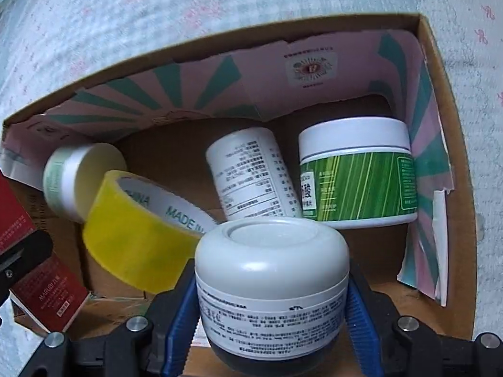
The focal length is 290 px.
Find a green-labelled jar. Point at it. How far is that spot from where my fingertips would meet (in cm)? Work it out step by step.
Where the fingertips would meet: pixel (272, 273), depth ≈ 12.9 cm
Green-labelled jar: pixel (360, 172), depth ≈ 14.0 cm
Ahead = object depth - fingertip depth = 14.0 - 12.9 = 1.1 cm
Right of the fingertips ≈ 4.4 cm
Down from the fingertips ≈ -4.6 cm
Total distance = √(ahead² + right² + down²) = √(1.1² + 4.4² + (-4.6)²) = 6.5 cm
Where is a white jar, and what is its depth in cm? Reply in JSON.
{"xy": [270, 277], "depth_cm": 7.9}
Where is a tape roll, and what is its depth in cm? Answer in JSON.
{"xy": [136, 244], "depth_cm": 14.0}
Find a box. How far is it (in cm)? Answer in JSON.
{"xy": [456, 153], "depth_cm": 10.4}
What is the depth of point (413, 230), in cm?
16.5
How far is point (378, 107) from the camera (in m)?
0.20
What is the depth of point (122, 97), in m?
0.17
